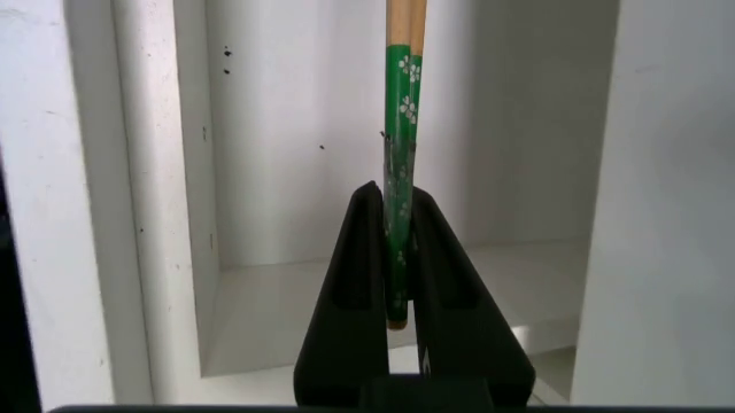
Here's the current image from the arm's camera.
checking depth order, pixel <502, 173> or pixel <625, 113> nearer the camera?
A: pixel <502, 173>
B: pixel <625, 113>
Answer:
B: pixel <625, 113>
